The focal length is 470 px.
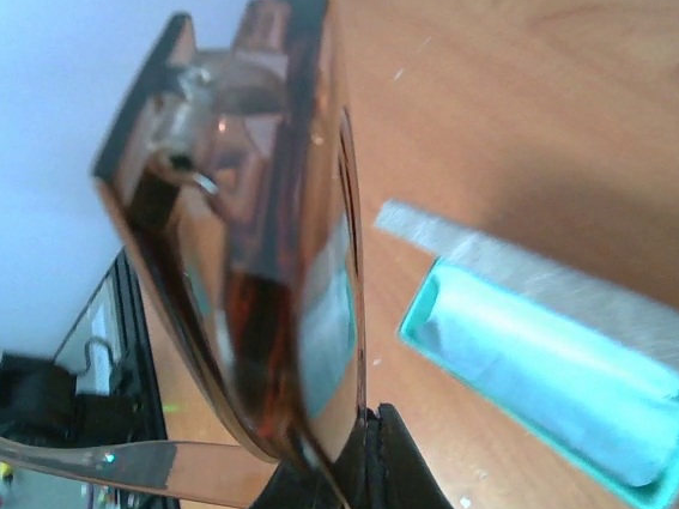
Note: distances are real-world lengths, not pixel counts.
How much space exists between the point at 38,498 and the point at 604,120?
0.82m

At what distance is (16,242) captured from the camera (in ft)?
2.17

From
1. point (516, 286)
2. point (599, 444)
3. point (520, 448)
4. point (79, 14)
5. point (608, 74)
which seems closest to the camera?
point (516, 286)

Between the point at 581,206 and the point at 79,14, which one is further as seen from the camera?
the point at 79,14

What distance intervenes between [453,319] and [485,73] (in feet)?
0.59

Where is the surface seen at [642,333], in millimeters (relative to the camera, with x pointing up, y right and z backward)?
(-25, 97, -147)

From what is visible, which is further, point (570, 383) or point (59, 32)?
point (59, 32)

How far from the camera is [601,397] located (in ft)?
0.71

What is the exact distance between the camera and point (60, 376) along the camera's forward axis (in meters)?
0.46

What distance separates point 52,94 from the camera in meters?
0.57

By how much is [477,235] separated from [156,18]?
0.53 metres

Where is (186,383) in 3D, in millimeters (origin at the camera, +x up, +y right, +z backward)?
(-135, -160, -487)

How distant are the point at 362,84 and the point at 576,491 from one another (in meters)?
0.36

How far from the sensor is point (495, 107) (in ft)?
1.05

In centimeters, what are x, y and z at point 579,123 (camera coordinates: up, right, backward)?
(7.7, 14.1, -27.4)

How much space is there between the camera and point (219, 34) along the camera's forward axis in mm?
599

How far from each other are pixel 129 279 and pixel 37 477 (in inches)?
12.80

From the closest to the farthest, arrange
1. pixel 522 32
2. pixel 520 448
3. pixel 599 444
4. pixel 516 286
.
pixel 516 286, pixel 599 444, pixel 520 448, pixel 522 32

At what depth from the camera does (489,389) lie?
0.25m

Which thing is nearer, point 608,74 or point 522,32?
point 608,74

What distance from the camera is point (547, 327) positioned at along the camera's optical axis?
238 millimetres

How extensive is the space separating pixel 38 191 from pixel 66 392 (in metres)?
0.31

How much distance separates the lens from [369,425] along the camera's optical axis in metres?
0.08
